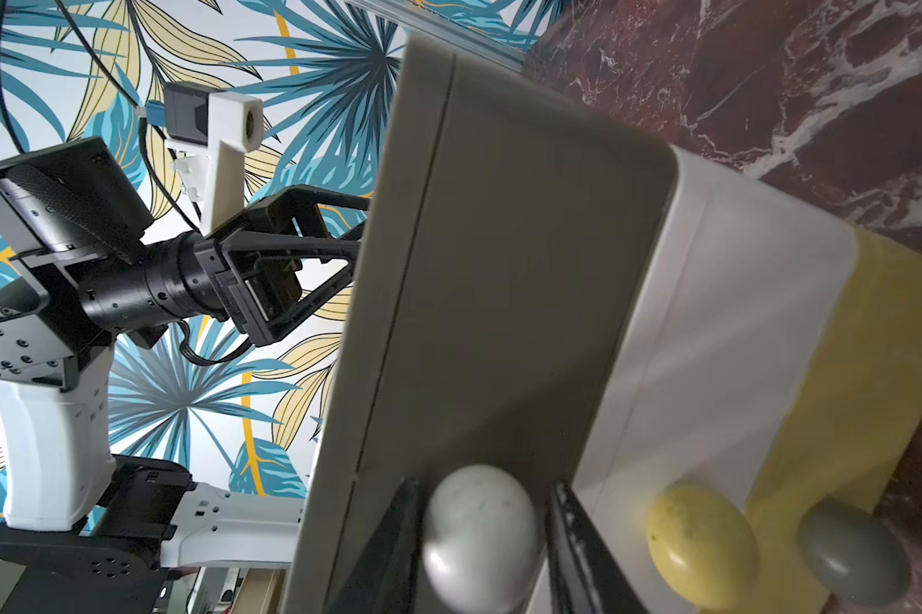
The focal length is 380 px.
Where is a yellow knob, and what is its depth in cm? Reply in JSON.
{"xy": [701, 546], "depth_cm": 10.5}
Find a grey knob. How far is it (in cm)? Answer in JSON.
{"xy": [854, 552], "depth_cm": 12.7}
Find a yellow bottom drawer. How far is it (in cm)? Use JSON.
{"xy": [865, 386], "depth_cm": 13.2}
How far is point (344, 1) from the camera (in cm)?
71.5
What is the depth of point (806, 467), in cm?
13.4
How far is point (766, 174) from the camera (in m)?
0.230
